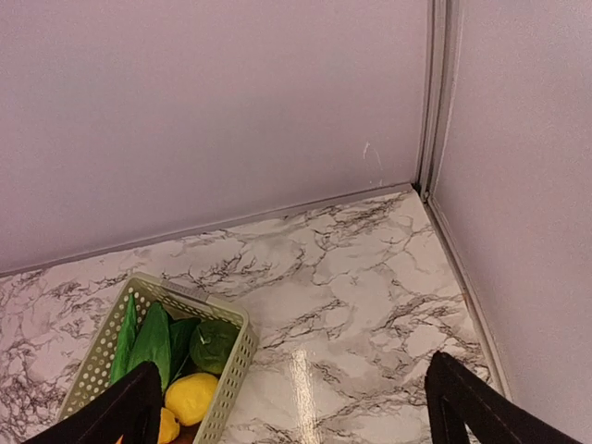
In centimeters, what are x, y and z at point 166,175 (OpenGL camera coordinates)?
(-19.7, 7.2, -49.2)

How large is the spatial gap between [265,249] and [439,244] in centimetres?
28.2

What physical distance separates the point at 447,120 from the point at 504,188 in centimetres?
15.9

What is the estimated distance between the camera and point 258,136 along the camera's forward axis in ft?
1.513

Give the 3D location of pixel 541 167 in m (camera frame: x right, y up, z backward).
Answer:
(0.250, 0.051, -0.244)

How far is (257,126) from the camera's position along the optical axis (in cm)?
44.8

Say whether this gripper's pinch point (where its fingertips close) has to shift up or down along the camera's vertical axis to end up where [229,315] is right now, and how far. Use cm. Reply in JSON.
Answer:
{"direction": "down", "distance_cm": 6.8}

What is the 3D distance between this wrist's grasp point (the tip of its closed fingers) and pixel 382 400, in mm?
324

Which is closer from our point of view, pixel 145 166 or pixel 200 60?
pixel 200 60

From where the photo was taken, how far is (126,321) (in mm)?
403

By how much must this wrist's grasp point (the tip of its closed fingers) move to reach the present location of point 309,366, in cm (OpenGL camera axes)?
(2.7, -14.1, -29.5)

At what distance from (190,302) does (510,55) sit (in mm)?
482

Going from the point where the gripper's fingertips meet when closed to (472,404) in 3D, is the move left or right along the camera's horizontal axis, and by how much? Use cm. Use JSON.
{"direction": "right", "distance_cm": 4.9}

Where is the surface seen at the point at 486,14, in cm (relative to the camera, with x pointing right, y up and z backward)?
(22.0, 22.8, -25.6)

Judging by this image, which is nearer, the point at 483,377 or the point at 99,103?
the point at 483,377

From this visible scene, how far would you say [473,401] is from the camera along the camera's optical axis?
0.067 m

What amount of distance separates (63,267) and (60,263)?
0.083ft

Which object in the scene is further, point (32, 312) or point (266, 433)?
point (32, 312)

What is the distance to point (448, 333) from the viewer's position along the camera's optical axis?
375 millimetres

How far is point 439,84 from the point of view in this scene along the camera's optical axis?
1.285 feet

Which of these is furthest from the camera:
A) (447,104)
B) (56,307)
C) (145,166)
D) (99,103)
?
(56,307)

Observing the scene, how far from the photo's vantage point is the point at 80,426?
54 mm

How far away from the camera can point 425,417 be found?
31.5 cm

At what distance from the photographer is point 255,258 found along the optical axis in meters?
0.513

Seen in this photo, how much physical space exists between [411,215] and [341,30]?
0.311 m

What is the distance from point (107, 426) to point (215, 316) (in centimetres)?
35.7

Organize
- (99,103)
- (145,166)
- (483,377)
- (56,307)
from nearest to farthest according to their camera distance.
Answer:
(483,377)
(99,103)
(145,166)
(56,307)
